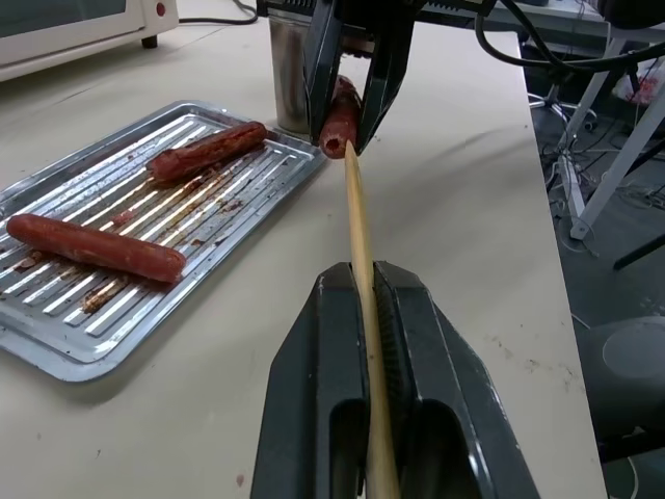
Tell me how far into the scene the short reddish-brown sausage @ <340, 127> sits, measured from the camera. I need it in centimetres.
16.2 centimetres
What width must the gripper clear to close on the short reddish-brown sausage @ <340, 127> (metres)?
0.012 metres
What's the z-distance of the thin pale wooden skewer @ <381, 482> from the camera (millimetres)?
63 millimetres
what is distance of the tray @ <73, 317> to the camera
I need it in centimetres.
17.6 centimetres
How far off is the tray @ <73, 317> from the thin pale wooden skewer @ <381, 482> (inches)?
6.5 inches
